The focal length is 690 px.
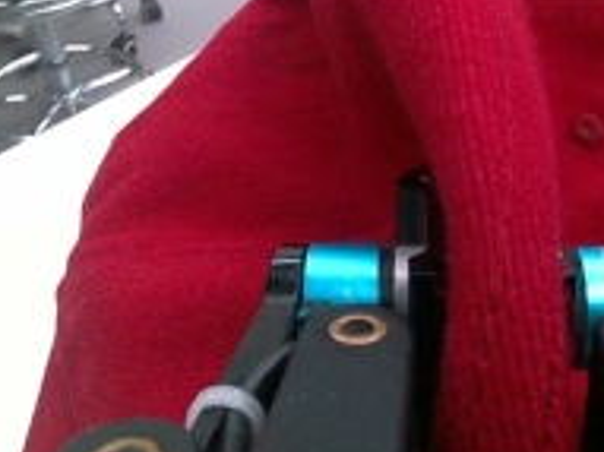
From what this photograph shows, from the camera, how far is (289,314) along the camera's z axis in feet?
0.273

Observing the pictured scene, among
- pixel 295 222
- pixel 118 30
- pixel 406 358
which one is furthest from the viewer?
pixel 118 30

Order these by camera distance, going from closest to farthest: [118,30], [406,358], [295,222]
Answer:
[406,358] → [295,222] → [118,30]

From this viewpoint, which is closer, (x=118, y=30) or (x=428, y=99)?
(x=428, y=99)

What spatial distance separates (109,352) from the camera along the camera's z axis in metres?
0.116

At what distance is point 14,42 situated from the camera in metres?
1.776

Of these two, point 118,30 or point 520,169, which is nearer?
point 520,169

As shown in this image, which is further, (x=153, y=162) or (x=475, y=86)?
(x=153, y=162)

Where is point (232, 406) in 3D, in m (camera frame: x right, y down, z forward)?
(-0.006, 0.017, 0.069)

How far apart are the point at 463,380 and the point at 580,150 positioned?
87mm

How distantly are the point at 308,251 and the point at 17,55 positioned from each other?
180.7 centimetres

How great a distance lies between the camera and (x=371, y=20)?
94 mm

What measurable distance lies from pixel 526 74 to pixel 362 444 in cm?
5.3

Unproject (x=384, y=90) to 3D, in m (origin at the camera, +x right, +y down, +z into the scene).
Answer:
(0.013, -0.021, 0.106)

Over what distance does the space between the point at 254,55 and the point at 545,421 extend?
11.6cm

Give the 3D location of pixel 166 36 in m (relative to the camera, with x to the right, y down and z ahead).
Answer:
(-0.343, -0.491, 1.809)

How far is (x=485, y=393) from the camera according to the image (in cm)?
7.3

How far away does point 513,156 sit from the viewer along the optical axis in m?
0.080

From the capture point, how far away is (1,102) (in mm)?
1512

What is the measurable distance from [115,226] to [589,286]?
95 mm

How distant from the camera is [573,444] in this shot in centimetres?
7.1

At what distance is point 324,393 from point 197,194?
0.084 m

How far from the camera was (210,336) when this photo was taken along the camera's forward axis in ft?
0.372
